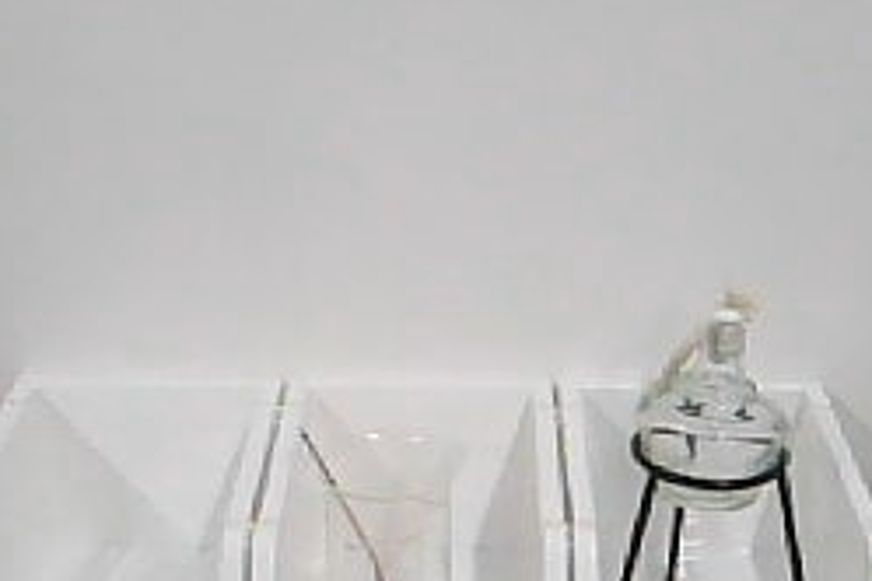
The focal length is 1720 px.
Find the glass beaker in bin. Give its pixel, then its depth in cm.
(386, 484), 101.5 cm
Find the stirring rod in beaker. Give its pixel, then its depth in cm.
(372, 554), 98.8 cm
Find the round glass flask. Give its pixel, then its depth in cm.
(716, 435), 90.6 cm
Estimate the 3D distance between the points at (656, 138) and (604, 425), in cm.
16.9
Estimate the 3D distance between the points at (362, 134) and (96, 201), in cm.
15.4
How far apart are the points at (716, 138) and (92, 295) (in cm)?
36.3
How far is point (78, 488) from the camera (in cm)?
102.2
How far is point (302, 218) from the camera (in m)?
0.966
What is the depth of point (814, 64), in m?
0.928
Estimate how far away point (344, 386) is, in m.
1.004
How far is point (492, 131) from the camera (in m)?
0.947
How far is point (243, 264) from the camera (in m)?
0.982
